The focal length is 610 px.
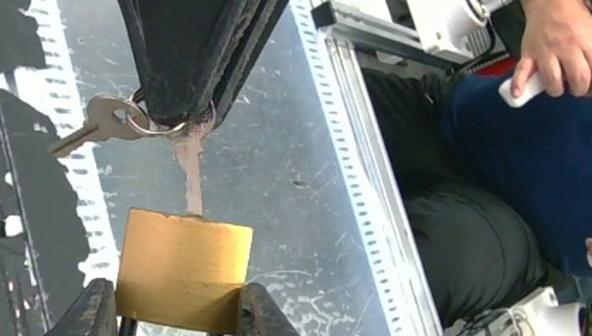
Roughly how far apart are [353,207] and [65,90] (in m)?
0.36

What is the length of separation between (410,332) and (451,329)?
0.13 m

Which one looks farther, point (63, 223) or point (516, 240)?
point (516, 240)

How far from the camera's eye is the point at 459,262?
0.81 m

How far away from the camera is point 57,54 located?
417 millimetres

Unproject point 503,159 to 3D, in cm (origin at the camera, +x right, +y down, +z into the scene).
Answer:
(30.4, -1.0, 99.7)

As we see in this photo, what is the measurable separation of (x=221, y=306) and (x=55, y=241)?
26.2 centimetres

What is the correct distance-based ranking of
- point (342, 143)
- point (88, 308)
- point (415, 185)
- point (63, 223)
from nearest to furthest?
1. point (88, 308)
2. point (63, 223)
3. point (342, 143)
4. point (415, 185)

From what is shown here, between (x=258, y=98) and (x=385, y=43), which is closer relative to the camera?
(x=258, y=98)

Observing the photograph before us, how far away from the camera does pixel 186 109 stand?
0.14m

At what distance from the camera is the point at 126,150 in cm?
44.0

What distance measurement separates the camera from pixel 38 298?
342mm

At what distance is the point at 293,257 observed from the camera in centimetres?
56.4

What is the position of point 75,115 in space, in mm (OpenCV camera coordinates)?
(-153, -37, 413)

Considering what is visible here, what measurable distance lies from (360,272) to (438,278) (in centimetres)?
17.9

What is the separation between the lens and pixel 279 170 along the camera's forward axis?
0.59 meters

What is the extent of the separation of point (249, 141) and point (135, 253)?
1.429 feet

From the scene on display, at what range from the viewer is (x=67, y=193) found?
383 mm

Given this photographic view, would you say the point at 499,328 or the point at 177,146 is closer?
the point at 177,146

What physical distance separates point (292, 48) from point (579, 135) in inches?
18.22

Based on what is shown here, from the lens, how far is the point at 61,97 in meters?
0.41

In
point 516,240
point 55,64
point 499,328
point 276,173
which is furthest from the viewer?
point 516,240

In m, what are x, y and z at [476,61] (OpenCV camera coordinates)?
(0.281, -0.167, 1.072)
